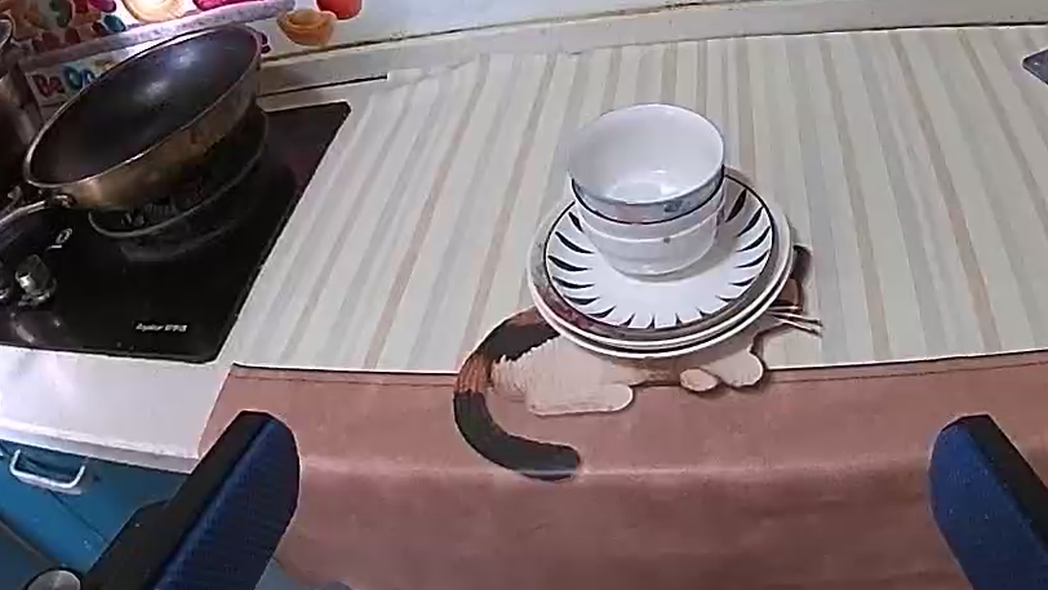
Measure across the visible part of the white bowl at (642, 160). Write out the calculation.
Real span ≈ 11.4 cm
Edges: (567, 163), (723, 163)
Span in pixels = 723 - 567 = 156 px
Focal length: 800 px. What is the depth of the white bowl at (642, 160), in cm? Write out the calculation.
Depth = focal length · real span / span in pixels = 800 · 11.4 / 156 = 58.5 cm
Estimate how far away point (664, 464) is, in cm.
50.9
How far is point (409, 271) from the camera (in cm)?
69.6
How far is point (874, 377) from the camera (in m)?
0.532
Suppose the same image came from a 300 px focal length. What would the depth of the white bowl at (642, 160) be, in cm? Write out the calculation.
Depth = focal length · real span / span in pixels = 300 · 11.4 / 156 = 21.9 cm
